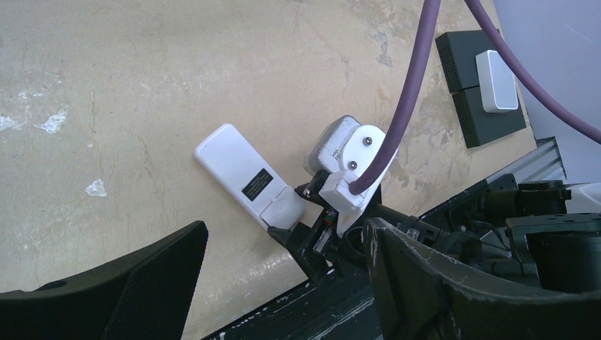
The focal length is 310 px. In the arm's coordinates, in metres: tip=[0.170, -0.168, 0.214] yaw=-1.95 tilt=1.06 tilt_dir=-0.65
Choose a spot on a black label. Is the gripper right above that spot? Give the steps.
Black label: pixel (261, 180)
Spot straight below the gripper: (215, 221)
Offset right in the picture: about 0.045 m
Offset up in the picture: about 0.046 m
Picture right, in the arm's axes = (cos(yaw), sin(yaw)) = (cos(-1.95), sin(-1.95)) = (-0.370, -0.929)
Picture up, in the arm's axes = (-sin(yaw), cos(yaw)) = (0.929, -0.370)
Move = offset right * picture right + offset up * picture up = 0.045 * (-0.370, -0.929) + 0.046 * (0.929, -0.370) = (0.026, -0.059) m
New position = tip + move = (0.170, -0.168) + (0.026, -0.059) = (0.196, -0.227) m
Length of the move = sqrt(0.026^2 + (-0.059)^2) = 0.064 m
Lined up (within 0.02 m)? 0.064 >= 0.02, so no
